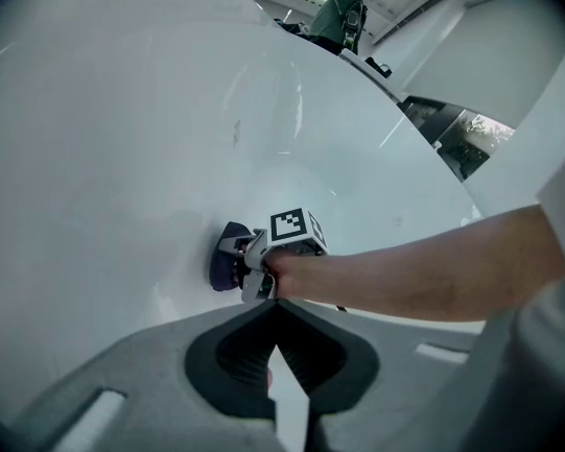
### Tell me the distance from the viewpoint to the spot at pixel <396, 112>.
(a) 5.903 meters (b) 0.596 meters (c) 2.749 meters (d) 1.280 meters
b

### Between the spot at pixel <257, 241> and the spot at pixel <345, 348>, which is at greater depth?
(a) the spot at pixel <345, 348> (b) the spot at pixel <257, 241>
b

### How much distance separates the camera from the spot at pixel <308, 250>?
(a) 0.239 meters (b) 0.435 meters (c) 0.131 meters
a

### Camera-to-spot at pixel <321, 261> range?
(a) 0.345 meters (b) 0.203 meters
b

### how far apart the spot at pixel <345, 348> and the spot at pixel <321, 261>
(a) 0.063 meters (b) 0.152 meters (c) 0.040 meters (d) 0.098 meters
b

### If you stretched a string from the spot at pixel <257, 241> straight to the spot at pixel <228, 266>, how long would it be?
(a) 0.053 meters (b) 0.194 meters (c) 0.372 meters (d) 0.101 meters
d

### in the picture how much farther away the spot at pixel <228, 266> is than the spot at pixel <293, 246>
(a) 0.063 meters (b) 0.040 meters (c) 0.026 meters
a

